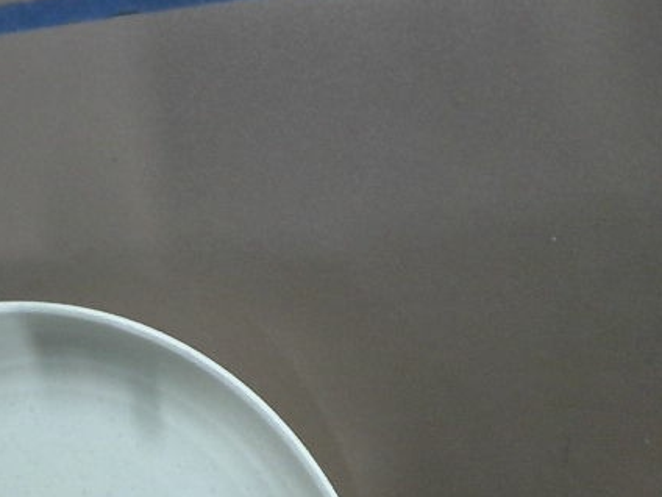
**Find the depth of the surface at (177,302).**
22.1 centimetres

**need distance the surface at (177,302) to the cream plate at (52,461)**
6.2 centimetres

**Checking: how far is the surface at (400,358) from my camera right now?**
22.0 centimetres

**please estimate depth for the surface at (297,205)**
22.1 centimetres

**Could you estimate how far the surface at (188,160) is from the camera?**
22.1 centimetres

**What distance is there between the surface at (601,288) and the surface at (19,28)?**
19.7 centimetres

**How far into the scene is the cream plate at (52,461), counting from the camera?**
22.0 centimetres

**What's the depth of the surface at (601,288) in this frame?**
21.9 centimetres

